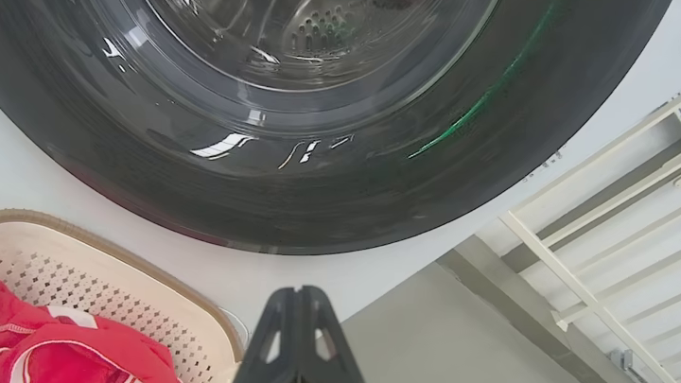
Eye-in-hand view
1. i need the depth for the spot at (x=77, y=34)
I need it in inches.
11.9 inches from the camera.
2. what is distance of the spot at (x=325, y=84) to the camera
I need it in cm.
Around 36.1 centimeters.
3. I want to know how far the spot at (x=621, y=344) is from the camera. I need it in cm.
The camera is 162.6 centimeters from the spot at (x=621, y=344).
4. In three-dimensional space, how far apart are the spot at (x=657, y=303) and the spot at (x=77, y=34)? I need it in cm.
Somewhere around 171.4 centimeters.
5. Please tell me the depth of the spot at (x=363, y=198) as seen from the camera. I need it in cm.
Estimated at 35.6 centimeters.
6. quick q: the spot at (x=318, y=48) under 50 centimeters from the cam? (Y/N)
Y
